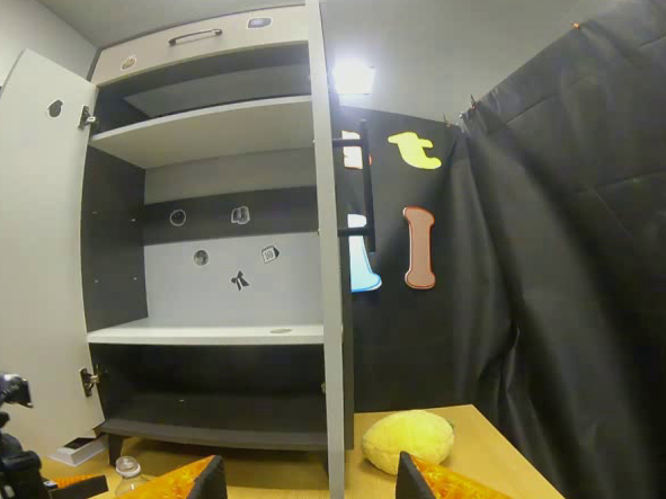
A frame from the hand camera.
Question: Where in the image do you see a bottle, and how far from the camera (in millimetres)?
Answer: (129, 473), 279 millimeters

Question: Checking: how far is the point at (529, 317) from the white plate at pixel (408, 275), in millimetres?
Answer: no white plate in view

